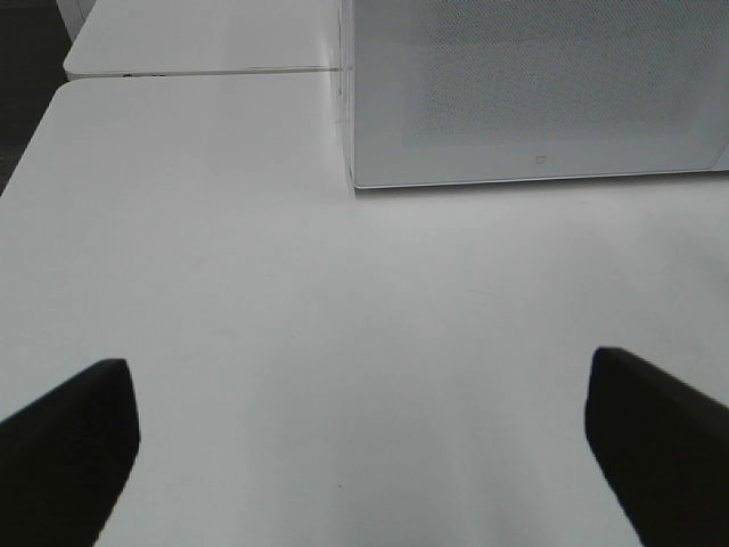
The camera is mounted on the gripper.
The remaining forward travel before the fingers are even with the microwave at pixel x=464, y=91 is 0.363 meters.
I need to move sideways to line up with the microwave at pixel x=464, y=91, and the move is 0.087 meters right.
